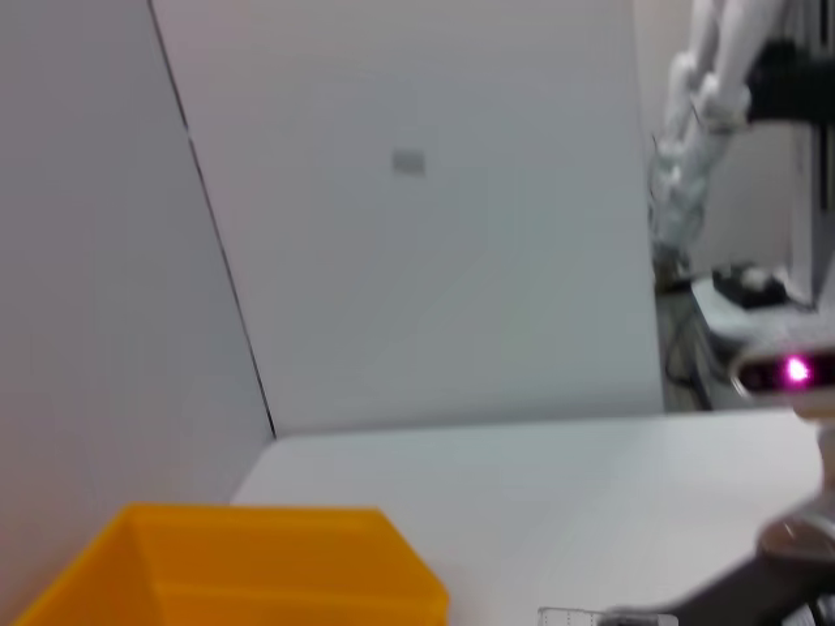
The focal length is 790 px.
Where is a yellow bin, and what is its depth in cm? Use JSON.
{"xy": [166, 566], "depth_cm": 54.1}
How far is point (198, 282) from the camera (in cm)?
73.0
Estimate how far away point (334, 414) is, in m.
0.840
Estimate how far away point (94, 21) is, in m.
0.614
